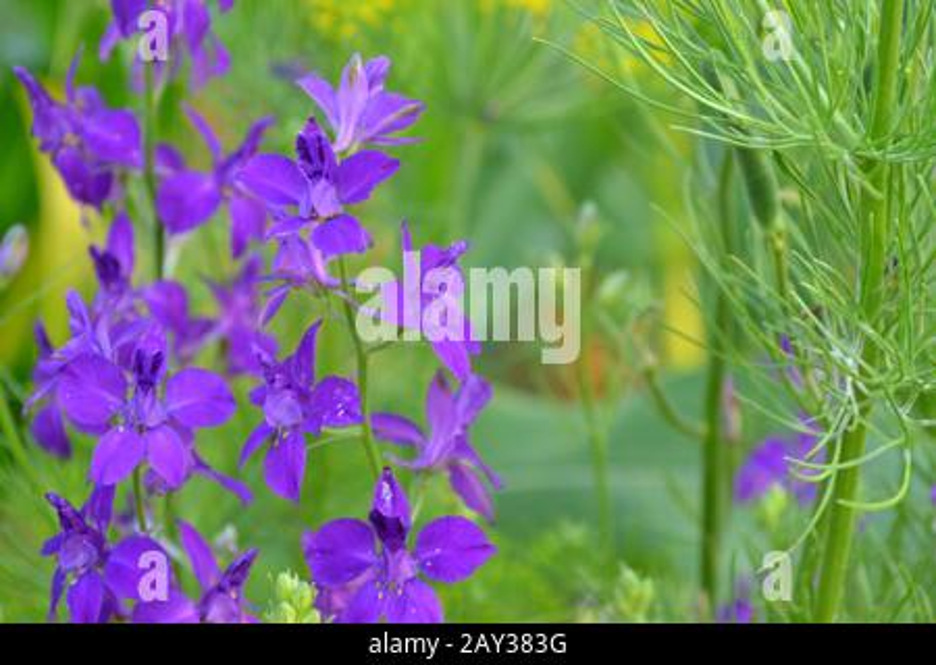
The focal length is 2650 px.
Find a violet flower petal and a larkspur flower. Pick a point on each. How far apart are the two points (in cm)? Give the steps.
Violet flower petal: at (452, 549), depth ≈ 41.5 cm
Larkspur flower: at (390, 564), depth ≈ 41.4 cm
Offset across the image ≈ 1.0 cm
Depth offset = 41.5 - 41.4 = 0.1 cm
Total distance = √(offset across the image² + depth offset²) = √(1.0² + 0.1²) = 1.0 cm
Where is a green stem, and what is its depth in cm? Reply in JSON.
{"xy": [712, 418], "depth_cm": 52.8}
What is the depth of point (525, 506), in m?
0.683
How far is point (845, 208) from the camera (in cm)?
42.1
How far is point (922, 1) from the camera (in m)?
0.400
